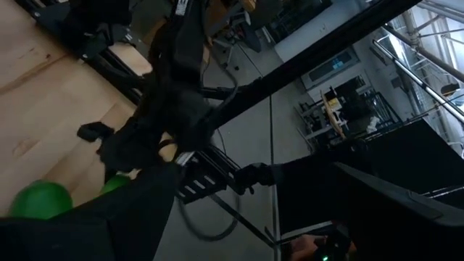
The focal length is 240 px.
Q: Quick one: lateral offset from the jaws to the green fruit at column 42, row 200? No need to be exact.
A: 27 centimeters left
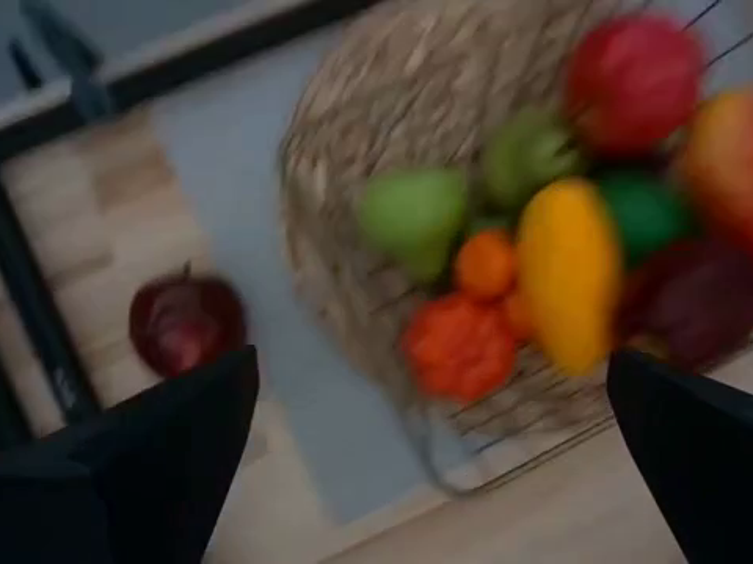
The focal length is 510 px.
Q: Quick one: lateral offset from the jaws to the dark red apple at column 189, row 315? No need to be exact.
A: 14 centimeters left
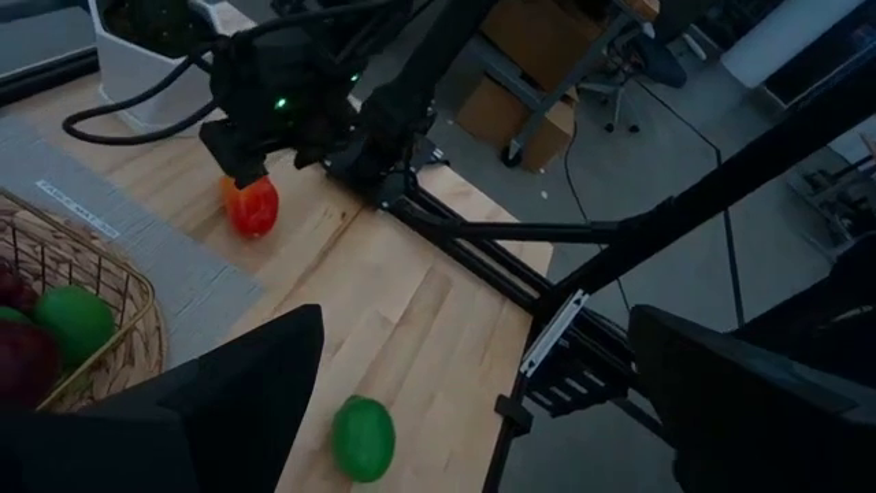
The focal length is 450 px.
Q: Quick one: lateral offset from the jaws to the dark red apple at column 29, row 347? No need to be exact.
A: 28 centimeters left
